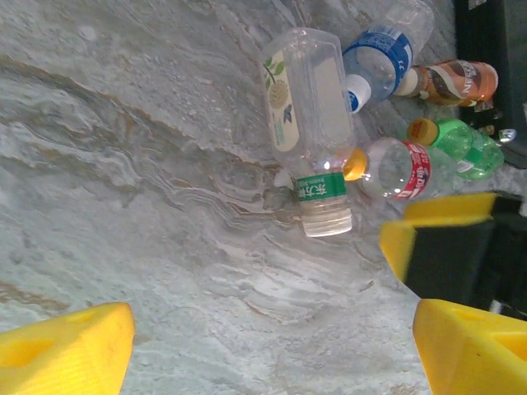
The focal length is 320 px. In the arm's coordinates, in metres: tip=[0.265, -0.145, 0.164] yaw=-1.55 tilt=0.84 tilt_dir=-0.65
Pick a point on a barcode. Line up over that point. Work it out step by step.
Barcode: pixel (389, 30)
Where the gripper would land: (143, 283)
Error right in the image ~ 0.194 m
Error up in the image ~ 0.230 m
Image right, in the arm's axes = (cos(yaw), sin(yaw)) = (cos(-1.55), sin(-1.55)) = (0.021, -1.000)
Image up, in the arm's axes = (-sin(yaw), cos(yaw)) = (1.000, 0.021)
Move = error right * image right + error up * image up = 0.194 * (0.021, -1.000) + 0.230 * (1.000, 0.021) = (0.234, -0.189) m
Target = tip + move = (0.265, -0.145) + (0.234, -0.189) = (0.499, -0.334) m
Distance to move = sqrt(0.234**2 + (-0.189)**2) = 0.301 m
Lined up to begin with (within 0.02 m)? 0.301 >= 0.02, so no
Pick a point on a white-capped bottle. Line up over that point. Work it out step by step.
White-capped bottle: pixel (380, 58)
Where the gripper would land: (143, 283)
Error right in the image ~ 0.179 m
Error up in the image ~ 0.196 m
Image right, in the arm's axes = (cos(yaw), sin(yaw)) = (cos(-1.55), sin(-1.55)) = (0.021, -1.000)
Image up, in the arm's axes = (-sin(yaw), cos(yaw)) = (1.000, 0.021)
Move = error right * image right + error up * image up = 0.179 * (0.021, -1.000) + 0.196 * (1.000, 0.021) = (0.200, -0.175) m
Target = tip + move = (0.265, -0.145) + (0.200, -0.175) = (0.465, -0.320) m
Distance to move = sqrt(0.200**2 + (-0.175)**2) = 0.266 m
Lined up to begin with (within 0.02 m)? 0.266 >= 0.02, so no
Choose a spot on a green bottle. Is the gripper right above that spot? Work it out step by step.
Green bottle: pixel (478, 155)
Where the gripper would land: (143, 283)
Error right in the image ~ 0.366 m
Error up in the image ~ 0.137 m
Image right, in the arm's axes = (cos(yaw), sin(yaw)) = (cos(-1.55), sin(-1.55)) = (0.021, -1.000)
Image up, in the arm's axes = (-sin(yaw), cos(yaw)) = (1.000, 0.021)
Move = error right * image right + error up * image up = 0.366 * (0.021, -1.000) + 0.137 * (1.000, 0.021) = (0.145, -0.363) m
Target = tip + move = (0.265, -0.145) + (0.145, -0.363) = (0.410, -0.508) m
Distance to move = sqrt(0.145**2 + (-0.363)**2) = 0.391 m
Lined up (within 0.02 m)? 0.391 >= 0.02, so no
